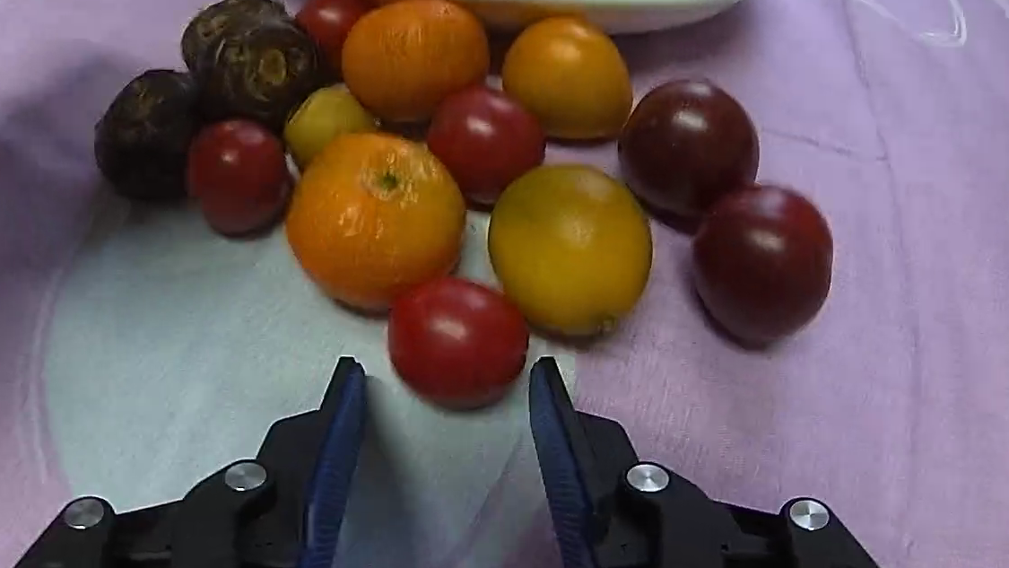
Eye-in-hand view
Operator: Please work out how wide the small orange fruit at (378, 211) is. A rough figure will do.
Robot: 4 cm.
Operator: To pick up the red tomato at (457, 341), how wide is it across? A rough figure will do.
Robot: 3 cm.
Operator: Please compute the straight-line distance between the small orange fruit at (378, 211) and the red tomato at (457, 341). A rough figure will do.
Robot: 3 cm.
Operator: How far off is the small orange fruit at (378, 211) from whoever took this picture? A rough figure will do.
Robot: 12 cm.
